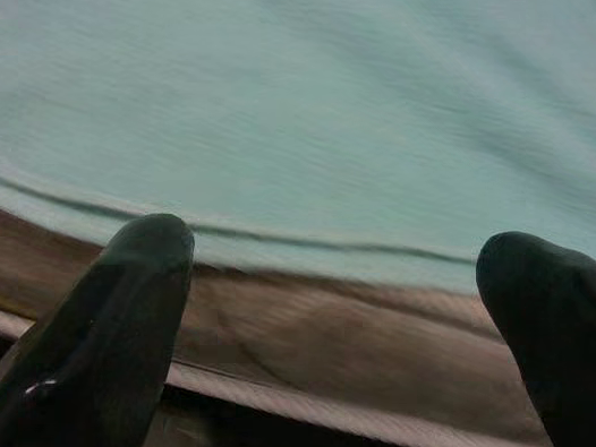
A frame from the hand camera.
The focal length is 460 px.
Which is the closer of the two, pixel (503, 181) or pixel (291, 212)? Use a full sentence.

Of pixel (503, 181) and pixel (291, 212), the lower depth value goes to pixel (291, 212).

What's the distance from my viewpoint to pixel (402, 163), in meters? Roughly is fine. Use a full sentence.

The estimated depth of pixel (402, 163) from the camera is 0.17 metres.

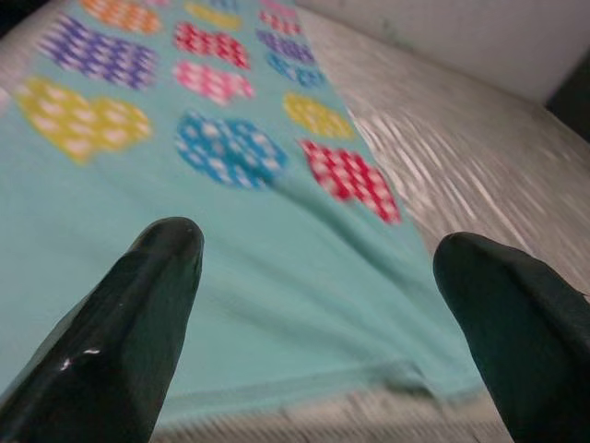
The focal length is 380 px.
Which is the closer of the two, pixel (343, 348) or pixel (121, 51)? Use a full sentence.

Of pixel (343, 348) and pixel (121, 51), the lower depth value goes to pixel (343, 348).

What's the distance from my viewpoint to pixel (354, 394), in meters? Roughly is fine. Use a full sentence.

The estimated depth of pixel (354, 394) from the camera is 0.28 metres.

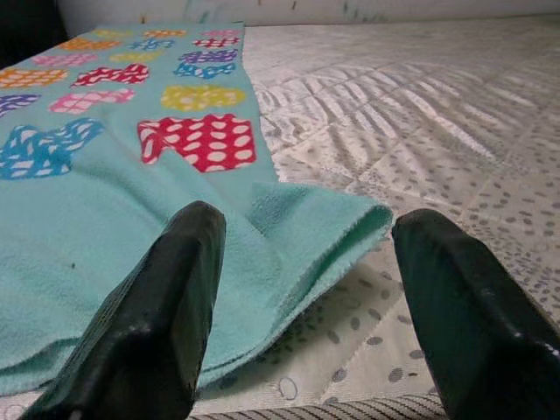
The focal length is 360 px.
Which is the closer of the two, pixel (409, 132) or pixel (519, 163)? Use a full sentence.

Of pixel (409, 132) and pixel (519, 163), the lower depth value goes to pixel (519, 163).

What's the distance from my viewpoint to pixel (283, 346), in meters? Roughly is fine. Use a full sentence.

The estimated depth of pixel (283, 346) from the camera is 0.19 metres.

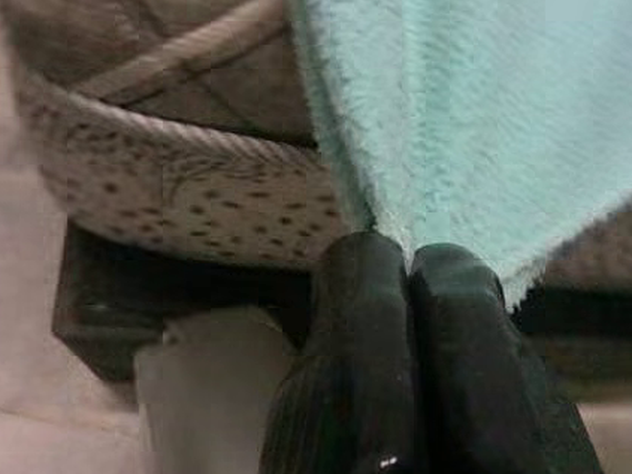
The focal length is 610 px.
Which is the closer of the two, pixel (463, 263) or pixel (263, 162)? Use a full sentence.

Of pixel (463, 263) and pixel (263, 162), the lower depth value goes to pixel (463, 263).

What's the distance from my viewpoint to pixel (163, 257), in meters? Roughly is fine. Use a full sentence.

The estimated depth of pixel (163, 257) from the camera is 0.34 metres.

